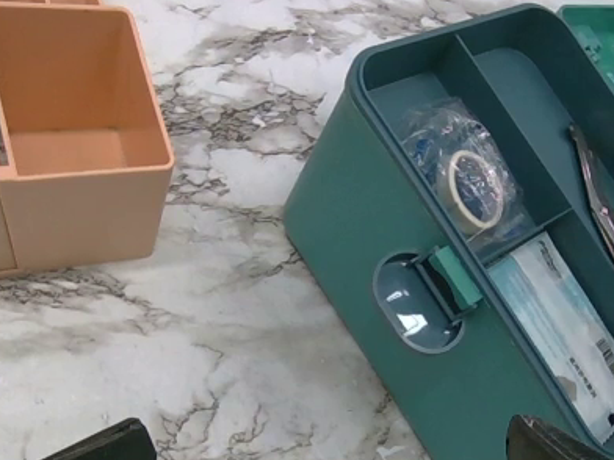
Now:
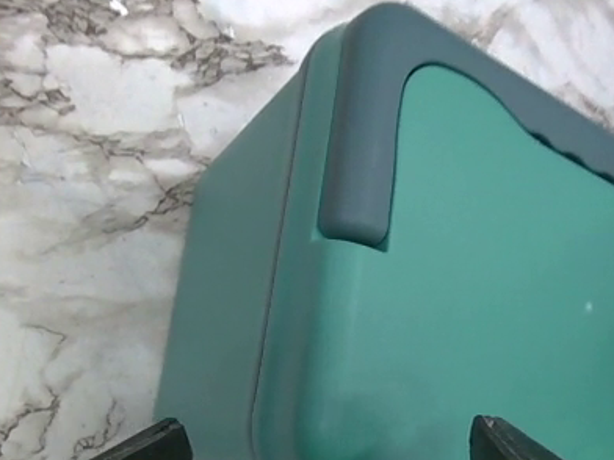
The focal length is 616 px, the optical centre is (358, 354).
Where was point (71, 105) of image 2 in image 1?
[227, 189]
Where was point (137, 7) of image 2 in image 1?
[271, 120]
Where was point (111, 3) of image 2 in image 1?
[254, 120]
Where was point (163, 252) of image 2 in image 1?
[295, 292]
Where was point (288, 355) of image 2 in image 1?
moved
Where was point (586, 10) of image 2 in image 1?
out of view
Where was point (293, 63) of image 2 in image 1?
hidden
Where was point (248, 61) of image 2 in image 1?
hidden
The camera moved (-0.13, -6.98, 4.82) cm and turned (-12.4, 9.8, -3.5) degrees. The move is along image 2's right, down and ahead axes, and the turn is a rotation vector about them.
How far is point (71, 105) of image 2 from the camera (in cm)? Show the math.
In image 1: (227, 189)
Lens distortion: small
With the camera's turn undone = (227, 189) rotated by (12.4, -9.8, 3.5) degrees = (110, 8)
Disparity in y = 8 - 105 = -97 px
Pixels from centre = 8 - 354 = -346 px
Depth = (focal length · move down - pixels from centre · move ahead) / disparity = (616 · (-6.98) - (-346) · 4.82) / (-97) = (-4299.68 - (-1667.72)) / (-97) = -2631.96 / (-97) = 27.1 cm
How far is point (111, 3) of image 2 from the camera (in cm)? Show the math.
In image 1: (254, 120)
Lens distortion: small
With the camera's turn undone = (254, 120) rotated by (12.4, -9.8, 3.5) degrees = (143, -76)
Disparity in y = -76 - 3 = -79 px
Pixels from centre = -76 - 354 = -430 px
Depth = (focal length · move down - pixels from centre · move ahead) / disparity = (616 · (-6.98) - (-430) · 4.82) / (-79) = (-4299.68 - (-2072.6)) / (-79) = -2227.08 / (-79) = 28.2 cm
